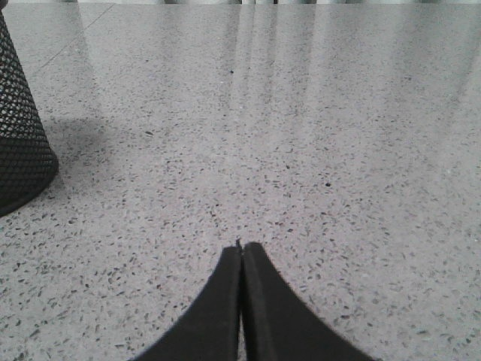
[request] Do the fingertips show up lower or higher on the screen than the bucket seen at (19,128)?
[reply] Lower.
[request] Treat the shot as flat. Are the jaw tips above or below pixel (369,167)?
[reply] Below.
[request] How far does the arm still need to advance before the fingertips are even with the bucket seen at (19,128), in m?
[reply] 0.088 metres.
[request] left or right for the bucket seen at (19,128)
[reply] Left.
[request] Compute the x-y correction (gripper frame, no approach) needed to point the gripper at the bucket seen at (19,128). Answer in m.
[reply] Left by 0.113 metres / up by 0.026 metres.
